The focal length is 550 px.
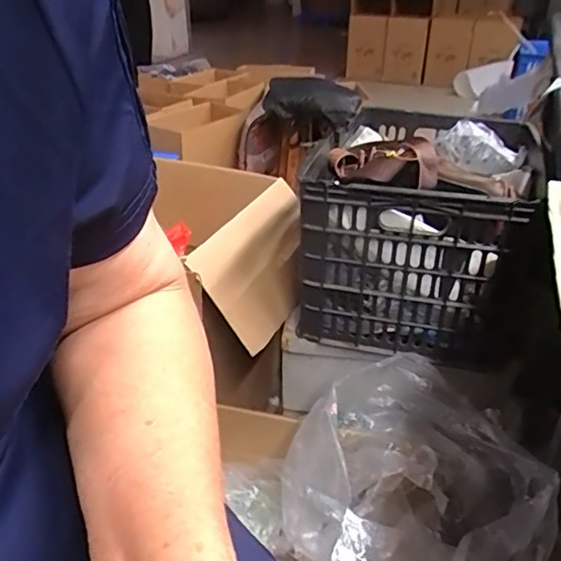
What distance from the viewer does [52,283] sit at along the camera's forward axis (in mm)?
196

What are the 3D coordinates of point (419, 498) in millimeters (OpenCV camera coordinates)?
(191, 301, 757)

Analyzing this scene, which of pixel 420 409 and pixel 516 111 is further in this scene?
pixel 516 111

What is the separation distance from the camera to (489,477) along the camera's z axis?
0.75 meters

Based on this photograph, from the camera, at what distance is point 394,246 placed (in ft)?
2.54

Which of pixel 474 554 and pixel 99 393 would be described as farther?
pixel 474 554

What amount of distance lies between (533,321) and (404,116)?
503mm

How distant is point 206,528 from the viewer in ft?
0.69

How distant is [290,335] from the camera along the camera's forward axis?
913mm

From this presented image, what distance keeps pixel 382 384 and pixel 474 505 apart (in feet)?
0.67

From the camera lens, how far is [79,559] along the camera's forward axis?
258 millimetres

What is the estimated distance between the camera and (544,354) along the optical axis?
0.82m

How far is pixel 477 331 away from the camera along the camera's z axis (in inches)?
31.92

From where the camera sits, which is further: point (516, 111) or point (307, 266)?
point (516, 111)

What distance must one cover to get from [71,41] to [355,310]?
71.3 centimetres

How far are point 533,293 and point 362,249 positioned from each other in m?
0.24

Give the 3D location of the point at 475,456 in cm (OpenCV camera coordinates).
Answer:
(27.7, 24.9, 78.0)

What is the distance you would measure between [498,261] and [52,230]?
2.245 feet

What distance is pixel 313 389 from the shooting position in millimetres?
955

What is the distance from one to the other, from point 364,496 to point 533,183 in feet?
1.76

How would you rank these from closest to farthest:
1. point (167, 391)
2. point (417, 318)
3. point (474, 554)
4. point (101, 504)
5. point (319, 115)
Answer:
point (101, 504), point (167, 391), point (474, 554), point (417, 318), point (319, 115)

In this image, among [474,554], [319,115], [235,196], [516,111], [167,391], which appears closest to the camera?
[167,391]

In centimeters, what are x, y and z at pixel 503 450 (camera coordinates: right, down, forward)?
(28.7, 21.9, 71.0)
